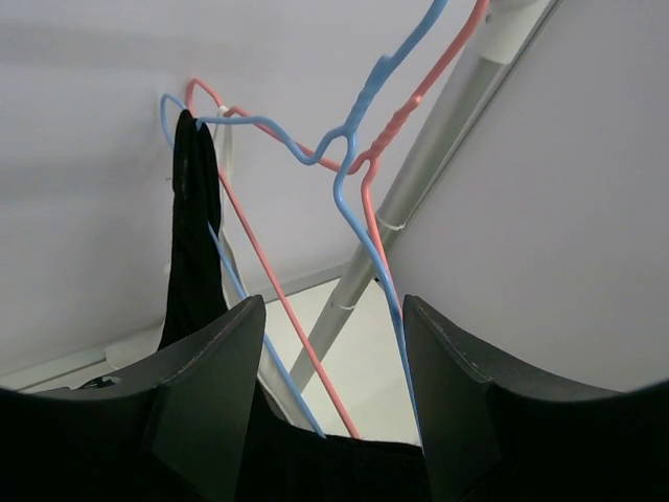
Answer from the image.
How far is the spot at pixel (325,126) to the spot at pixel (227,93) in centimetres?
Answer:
About 13.7 cm.
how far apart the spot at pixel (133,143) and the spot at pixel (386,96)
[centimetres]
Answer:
About 29.2 cm.
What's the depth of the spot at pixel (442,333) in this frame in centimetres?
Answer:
About 10.5 cm.
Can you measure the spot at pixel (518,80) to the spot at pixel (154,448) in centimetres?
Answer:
About 63.4 cm.
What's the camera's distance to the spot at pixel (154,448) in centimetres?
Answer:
About 6.3 cm.
